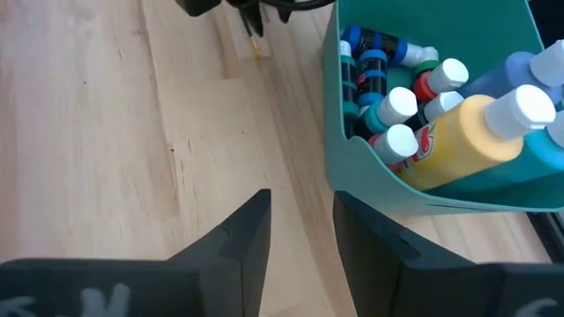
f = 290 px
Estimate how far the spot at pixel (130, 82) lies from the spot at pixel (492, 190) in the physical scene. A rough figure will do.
35 cm
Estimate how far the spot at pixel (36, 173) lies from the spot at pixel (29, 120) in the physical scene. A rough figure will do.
5 cm
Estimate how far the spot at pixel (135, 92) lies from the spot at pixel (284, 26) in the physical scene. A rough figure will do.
20 cm
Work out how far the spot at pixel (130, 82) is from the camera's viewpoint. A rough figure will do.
30 cm
